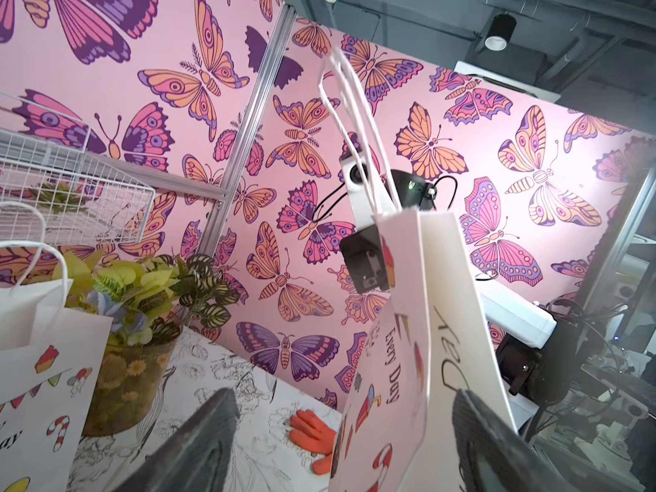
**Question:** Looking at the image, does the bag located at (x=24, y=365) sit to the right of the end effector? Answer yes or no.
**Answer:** No

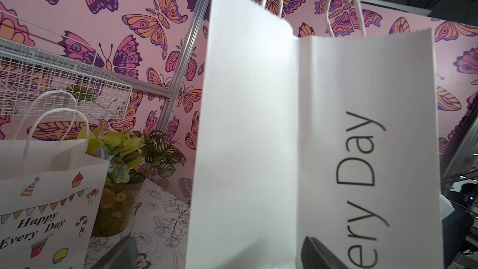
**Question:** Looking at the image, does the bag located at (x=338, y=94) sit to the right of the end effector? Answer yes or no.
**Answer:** Yes

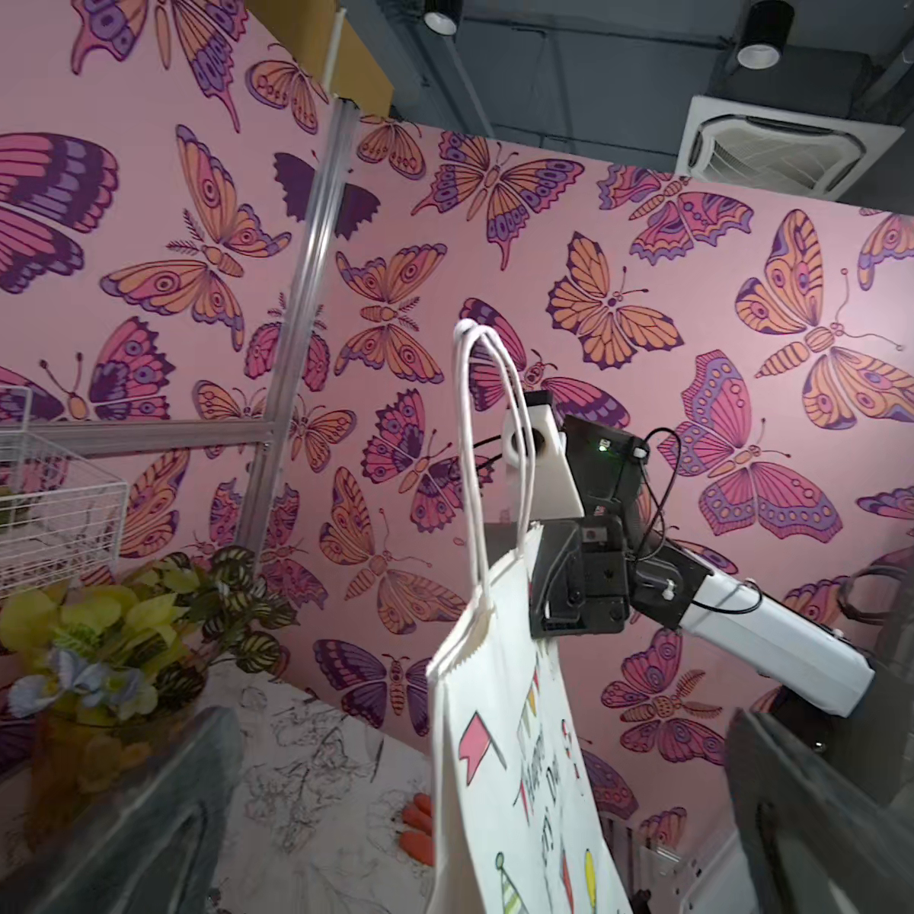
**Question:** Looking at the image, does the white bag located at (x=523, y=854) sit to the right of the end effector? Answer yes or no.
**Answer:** Yes

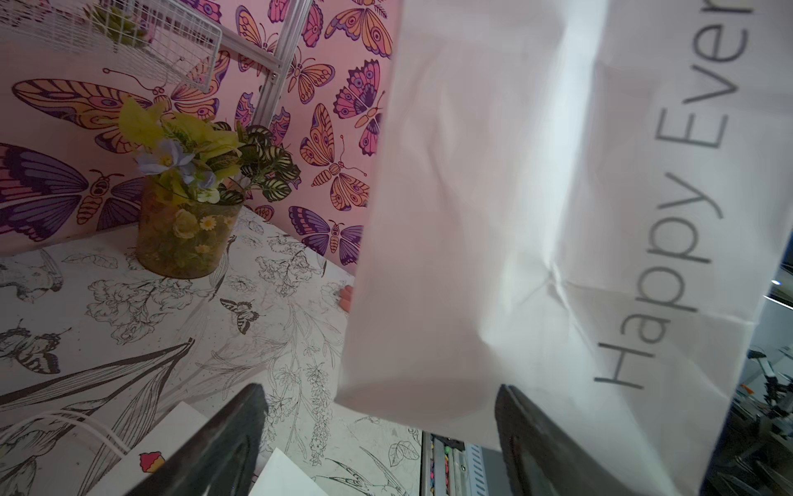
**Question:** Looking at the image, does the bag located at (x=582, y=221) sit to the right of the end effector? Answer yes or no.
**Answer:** Yes

